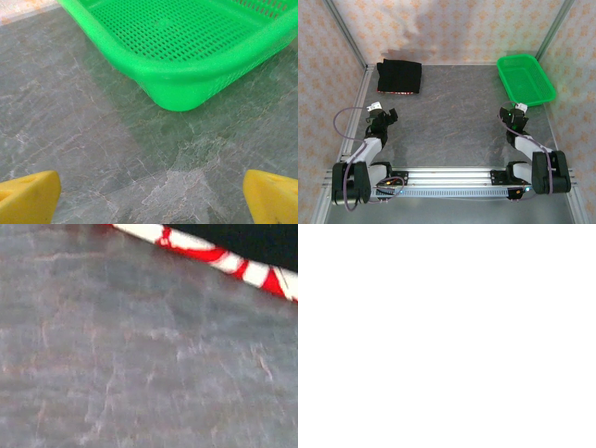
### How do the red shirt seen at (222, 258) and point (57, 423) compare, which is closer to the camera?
That would be point (57, 423).

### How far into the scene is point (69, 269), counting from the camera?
That's 10.0 inches.

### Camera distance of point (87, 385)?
Approximately 8.2 inches.

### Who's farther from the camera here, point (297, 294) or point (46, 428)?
Point (297, 294), I'd say.

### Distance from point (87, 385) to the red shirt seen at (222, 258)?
roughly 4.6 inches

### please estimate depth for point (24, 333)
8.6 inches.

